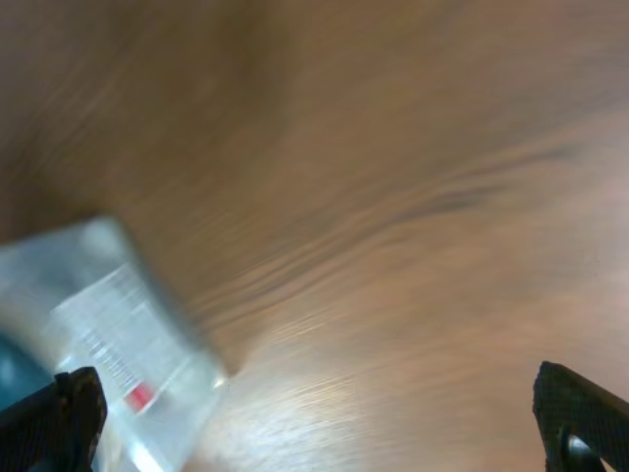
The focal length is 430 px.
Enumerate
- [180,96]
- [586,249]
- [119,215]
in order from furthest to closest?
[119,215] > [180,96] > [586,249]

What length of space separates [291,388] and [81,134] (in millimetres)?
239

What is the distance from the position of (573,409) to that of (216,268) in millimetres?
250

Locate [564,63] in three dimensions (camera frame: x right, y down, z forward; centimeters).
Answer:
(11.5, -8.0, 19.6)

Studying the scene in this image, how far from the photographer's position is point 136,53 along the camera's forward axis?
10.35 inches

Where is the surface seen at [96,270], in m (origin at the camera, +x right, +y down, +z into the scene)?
(-0.147, 0.023, 0.282)

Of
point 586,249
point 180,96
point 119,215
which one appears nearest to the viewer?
point 586,249

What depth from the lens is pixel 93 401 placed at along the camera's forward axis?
93mm

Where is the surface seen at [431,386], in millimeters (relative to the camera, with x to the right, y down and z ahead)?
(77, 99, 280)

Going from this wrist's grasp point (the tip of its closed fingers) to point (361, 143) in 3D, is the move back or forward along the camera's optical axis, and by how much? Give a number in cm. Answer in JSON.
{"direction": "forward", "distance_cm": 14.4}

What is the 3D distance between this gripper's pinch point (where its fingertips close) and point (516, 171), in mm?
176

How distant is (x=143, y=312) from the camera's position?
0.29m

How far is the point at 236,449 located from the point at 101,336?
0.582 feet

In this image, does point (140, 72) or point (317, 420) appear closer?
point (140, 72)

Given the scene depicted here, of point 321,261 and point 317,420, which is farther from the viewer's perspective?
point 317,420

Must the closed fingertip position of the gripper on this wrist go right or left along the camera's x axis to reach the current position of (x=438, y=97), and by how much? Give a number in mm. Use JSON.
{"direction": "right", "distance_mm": 65}

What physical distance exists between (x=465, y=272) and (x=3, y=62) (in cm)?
34.7

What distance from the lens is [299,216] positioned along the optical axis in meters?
0.27

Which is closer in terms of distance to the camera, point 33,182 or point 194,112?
point 194,112

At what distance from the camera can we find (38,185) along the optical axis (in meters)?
0.33

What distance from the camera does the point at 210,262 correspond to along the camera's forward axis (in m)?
0.30

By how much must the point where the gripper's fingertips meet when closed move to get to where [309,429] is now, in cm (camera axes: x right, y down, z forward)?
(-0.2, 11.5, 23.4)

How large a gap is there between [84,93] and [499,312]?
0.30 m

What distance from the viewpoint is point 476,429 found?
0.28 m

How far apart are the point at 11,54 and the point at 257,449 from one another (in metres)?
0.36

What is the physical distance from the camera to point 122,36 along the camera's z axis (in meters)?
0.26

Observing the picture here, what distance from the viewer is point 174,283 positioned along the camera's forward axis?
0.32 m
